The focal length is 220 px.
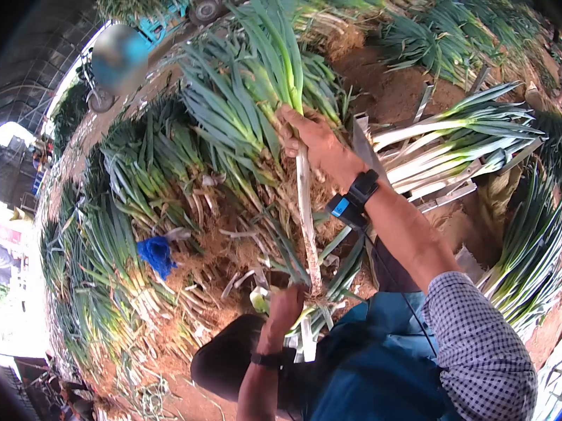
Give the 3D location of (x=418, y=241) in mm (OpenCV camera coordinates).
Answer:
(205, 46, 275)

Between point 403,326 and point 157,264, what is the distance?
76.7cm

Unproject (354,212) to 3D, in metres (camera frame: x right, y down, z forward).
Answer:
(0.121, 0.002, 0.342)

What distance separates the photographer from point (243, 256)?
78.3 centimetres

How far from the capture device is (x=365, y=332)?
39.9 centimetres

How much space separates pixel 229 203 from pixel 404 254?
65.7 centimetres

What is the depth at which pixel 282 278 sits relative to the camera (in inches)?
32.15

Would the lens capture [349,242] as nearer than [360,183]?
No

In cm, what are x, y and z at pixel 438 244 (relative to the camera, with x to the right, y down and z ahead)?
(23.7, 5.0, 26.0)

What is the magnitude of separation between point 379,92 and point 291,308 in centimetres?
113.7

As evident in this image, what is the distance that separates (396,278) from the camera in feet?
1.147

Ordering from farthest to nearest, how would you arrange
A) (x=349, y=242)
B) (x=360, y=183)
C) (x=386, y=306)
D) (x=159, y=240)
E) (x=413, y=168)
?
(x=349, y=242) → (x=159, y=240) → (x=413, y=168) → (x=386, y=306) → (x=360, y=183)

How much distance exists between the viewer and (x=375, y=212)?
321 mm

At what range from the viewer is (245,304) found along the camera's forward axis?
80.1cm

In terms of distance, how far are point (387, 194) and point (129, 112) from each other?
2.505 metres

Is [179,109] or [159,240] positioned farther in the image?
[179,109]

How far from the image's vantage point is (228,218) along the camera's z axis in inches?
31.57

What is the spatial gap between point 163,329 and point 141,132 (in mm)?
975

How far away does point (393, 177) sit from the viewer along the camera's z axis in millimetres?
640

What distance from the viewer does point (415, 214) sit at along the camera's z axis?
287 millimetres

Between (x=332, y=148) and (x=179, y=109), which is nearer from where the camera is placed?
(x=332, y=148)

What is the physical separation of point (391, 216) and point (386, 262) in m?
0.114

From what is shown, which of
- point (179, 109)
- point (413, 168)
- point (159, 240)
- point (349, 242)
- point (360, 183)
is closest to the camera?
point (360, 183)
